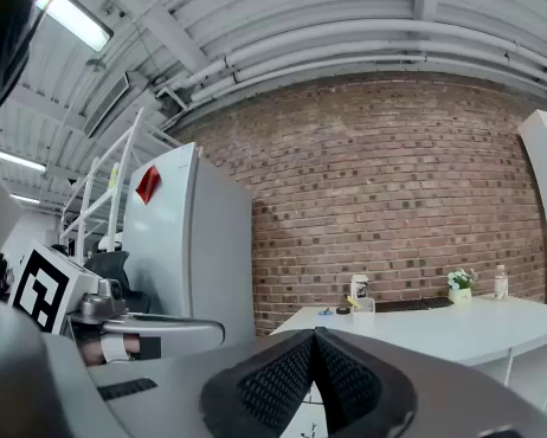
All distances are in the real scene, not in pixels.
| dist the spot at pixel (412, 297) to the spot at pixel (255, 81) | 193.0 centimetres |
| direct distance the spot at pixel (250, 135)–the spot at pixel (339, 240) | 109.8 centimetres |
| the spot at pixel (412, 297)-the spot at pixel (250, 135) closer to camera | The spot at pixel (412, 297) |
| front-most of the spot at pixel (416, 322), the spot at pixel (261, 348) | The spot at pixel (261, 348) |
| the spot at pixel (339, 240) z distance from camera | 98.2 centimetres |
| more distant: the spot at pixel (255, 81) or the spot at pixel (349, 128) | The spot at pixel (255, 81) |
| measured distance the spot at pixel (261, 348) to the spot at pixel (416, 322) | 76.3 centimetres |
